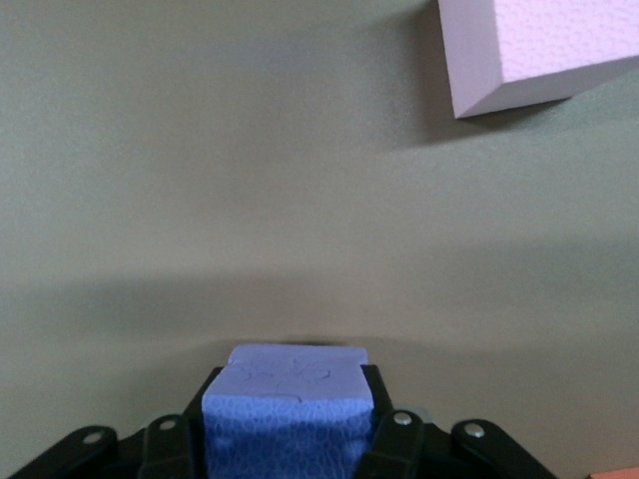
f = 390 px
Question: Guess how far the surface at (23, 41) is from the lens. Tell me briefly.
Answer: Approximately 195 mm.

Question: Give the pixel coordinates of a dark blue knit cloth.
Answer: The camera can't see the dark blue knit cloth from here.

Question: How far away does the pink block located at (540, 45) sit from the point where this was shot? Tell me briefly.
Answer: Roughly 123 mm.

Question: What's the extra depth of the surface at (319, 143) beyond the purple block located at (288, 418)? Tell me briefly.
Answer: Looks like 76 mm.

